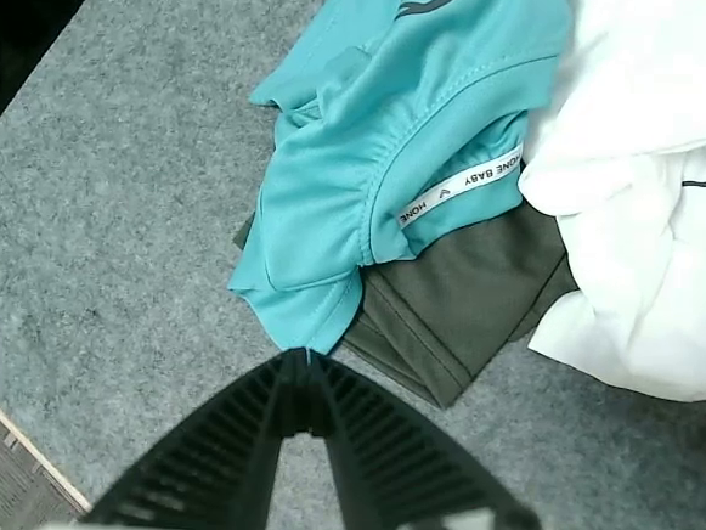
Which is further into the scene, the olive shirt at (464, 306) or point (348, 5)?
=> Point (348, 5).
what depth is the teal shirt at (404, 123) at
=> 24.2 centimetres.
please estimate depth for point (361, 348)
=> 27.2 centimetres.
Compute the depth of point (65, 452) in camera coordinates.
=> 30.2 centimetres.
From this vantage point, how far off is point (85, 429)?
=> 30.1 centimetres.
